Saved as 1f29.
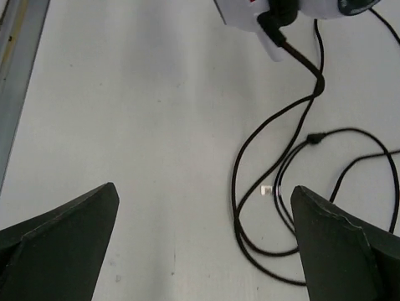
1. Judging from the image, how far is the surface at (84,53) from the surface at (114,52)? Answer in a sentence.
That's roughly 3.3cm.
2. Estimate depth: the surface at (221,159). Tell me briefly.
Close to 36.2cm.
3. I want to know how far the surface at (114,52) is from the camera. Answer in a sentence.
I'd say 38.8cm.
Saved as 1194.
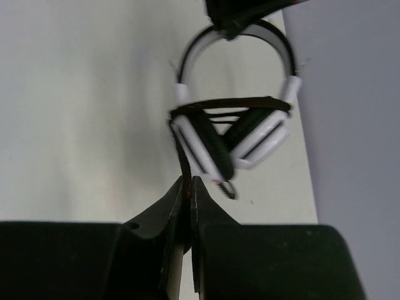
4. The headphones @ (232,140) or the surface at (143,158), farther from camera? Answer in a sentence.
The surface at (143,158) is the more distant one.
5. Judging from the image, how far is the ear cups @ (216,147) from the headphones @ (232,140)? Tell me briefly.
Best guess: 2.3cm.
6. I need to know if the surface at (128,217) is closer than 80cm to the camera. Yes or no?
Yes.
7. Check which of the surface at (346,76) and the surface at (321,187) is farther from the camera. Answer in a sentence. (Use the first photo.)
The surface at (346,76) is more distant.
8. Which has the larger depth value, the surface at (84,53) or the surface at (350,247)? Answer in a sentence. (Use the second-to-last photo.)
The surface at (84,53) is the farther one.
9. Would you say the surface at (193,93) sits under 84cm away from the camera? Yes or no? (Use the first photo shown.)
Yes.
